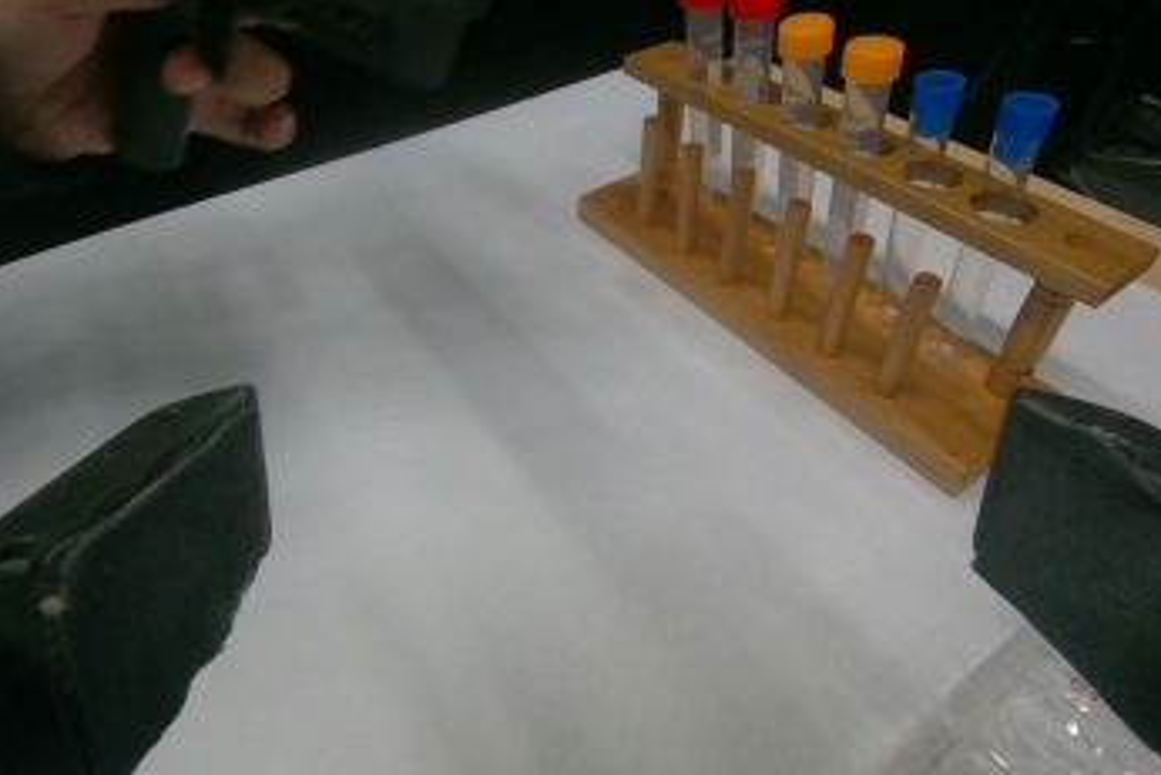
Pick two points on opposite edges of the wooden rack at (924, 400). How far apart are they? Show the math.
True size: about 22.9 cm
Opposite edges: (633, 57), (1038, 361)
Apparent size = sqrt((1038 - 633)^2 + (361 - 57)^2) = 506 px
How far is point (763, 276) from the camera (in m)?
0.351
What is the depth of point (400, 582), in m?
0.258
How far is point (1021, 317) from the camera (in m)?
0.268
